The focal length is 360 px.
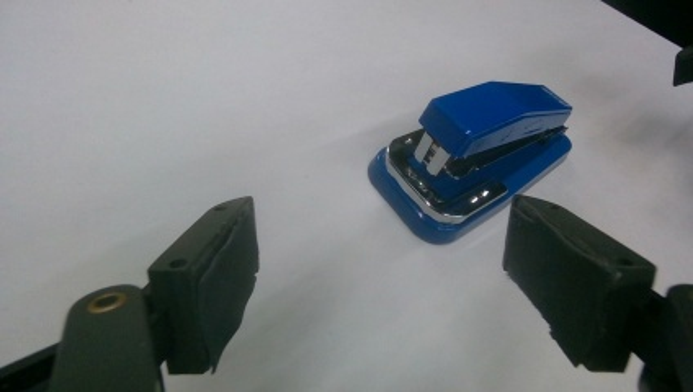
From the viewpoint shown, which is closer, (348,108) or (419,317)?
(419,317)

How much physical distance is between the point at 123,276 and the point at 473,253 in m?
0.149

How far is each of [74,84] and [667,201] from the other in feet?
1.160

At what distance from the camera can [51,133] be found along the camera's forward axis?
16.1cm

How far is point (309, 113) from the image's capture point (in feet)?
0.670

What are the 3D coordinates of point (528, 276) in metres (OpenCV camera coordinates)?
(0.045, 0.020, 0.088)

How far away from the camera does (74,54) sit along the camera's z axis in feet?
0.633

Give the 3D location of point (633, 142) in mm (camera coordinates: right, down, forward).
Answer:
(210, -39, 258)

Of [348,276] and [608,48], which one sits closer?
[348,276]

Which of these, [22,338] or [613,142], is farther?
[613,142]

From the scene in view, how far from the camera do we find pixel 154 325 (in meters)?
0.061

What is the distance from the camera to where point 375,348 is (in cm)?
13.4

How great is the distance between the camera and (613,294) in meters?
0.065

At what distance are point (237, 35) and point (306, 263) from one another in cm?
17.0

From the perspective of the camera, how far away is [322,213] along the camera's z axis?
16.6 centimetres

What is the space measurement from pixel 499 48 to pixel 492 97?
0.181 metres

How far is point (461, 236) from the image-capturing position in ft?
0.567
